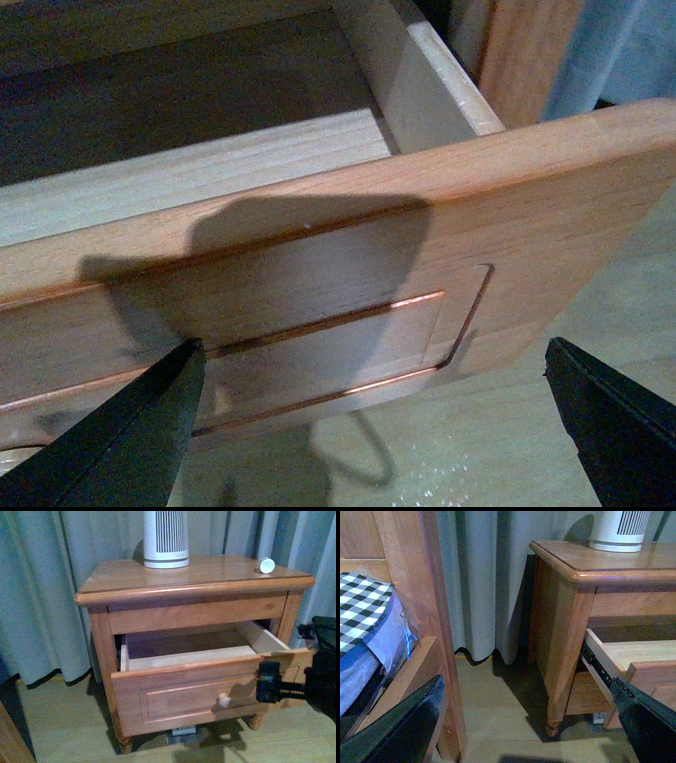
Q: What left-right shift would put the TCP in line with the nightstand at column 571, row 616 (m)?
A: The left-right offset of the nightstand at column 571, row 616 with respect to the end effector is 0.113 metres to the right.
Q: What is the remaining forward travel for the fingers to reach the nightstand at column 571, row 616 (m)?
A: The approach depth from the fingertips to the nightstand at column 571, row 616 is about 0.287 metres.
